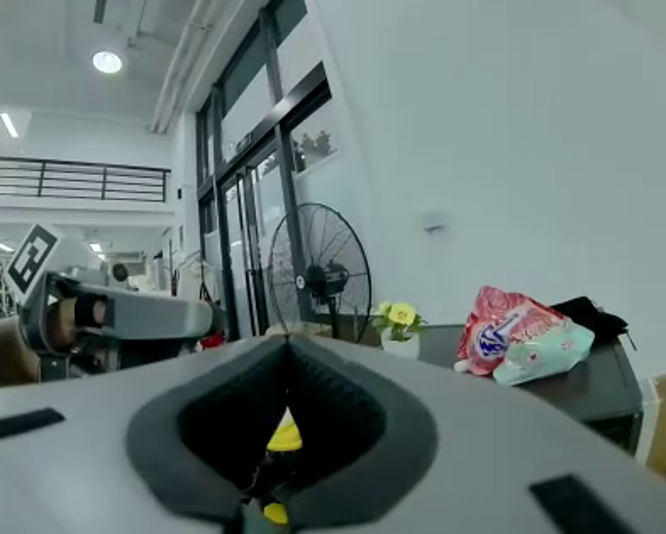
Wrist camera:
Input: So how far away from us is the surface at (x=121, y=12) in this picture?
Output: About 163.6 cm
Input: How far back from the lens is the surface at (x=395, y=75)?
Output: About 111.4 cm
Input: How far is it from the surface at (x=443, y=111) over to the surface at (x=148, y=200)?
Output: About 480.3 cm
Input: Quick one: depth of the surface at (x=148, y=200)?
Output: About 379.6 cm
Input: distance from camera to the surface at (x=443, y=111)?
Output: About 100.8 cm
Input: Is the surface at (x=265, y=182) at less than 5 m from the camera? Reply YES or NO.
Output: YES
